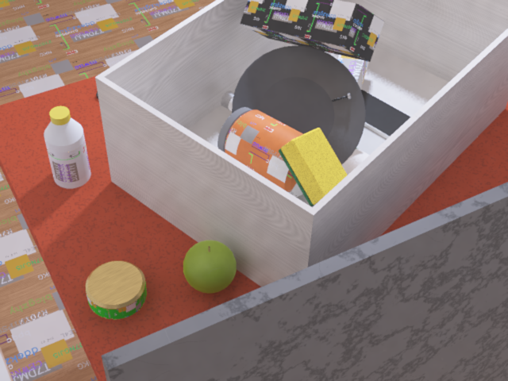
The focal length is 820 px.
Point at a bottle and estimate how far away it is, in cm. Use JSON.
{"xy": [67, 149], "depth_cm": 127.2}
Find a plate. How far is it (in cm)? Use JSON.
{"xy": [305, 94], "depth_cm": 130.8}
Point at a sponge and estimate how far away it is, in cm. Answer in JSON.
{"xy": [313, 165], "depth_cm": 108.4}
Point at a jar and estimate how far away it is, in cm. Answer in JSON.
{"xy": [259, 145], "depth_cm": 115.7}
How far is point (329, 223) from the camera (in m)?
1.07
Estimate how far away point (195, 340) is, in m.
0.92
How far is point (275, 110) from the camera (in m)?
1.30
